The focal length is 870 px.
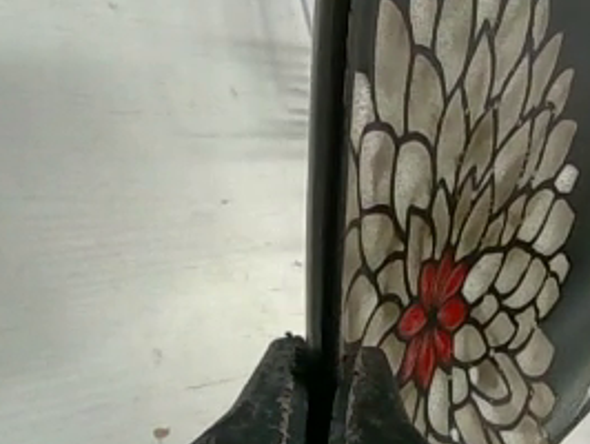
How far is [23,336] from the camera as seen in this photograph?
0.301 m

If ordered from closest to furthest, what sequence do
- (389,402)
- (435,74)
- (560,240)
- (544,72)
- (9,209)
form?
1. (389,402)
2. (435,74)
3. (544,72)
4. (560,240)
5. (9,209)

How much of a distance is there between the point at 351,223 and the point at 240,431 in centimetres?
4.4

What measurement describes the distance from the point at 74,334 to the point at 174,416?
5.1 cm

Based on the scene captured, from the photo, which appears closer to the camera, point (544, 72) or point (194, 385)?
point (544, 72)

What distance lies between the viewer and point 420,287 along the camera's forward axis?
0.164m

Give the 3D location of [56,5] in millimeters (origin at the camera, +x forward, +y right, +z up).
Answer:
(342, -90, 81)

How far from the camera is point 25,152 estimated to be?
1.043ft

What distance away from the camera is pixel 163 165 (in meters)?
0.360

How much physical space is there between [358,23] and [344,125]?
0.015 meters

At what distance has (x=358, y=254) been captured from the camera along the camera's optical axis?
0.139 m

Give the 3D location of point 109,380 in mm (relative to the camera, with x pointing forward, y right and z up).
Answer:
(319, -67, -58)

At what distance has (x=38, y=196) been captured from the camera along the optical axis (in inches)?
12.50

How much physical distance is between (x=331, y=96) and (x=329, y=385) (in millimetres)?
43

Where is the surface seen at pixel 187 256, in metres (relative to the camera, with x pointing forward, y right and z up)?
(0.357, -0.043, -0.014)

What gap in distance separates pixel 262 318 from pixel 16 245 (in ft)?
0.371

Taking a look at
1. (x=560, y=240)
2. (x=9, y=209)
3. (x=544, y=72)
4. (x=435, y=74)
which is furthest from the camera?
(x=9, y=209)

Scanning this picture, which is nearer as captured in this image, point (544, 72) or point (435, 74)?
point (435, 74)

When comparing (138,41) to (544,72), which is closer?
(544,72)

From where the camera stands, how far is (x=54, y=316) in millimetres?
310

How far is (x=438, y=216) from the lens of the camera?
0.163 meters

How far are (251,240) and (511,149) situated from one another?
21.3 centimetres

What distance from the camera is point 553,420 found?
8.71 inches
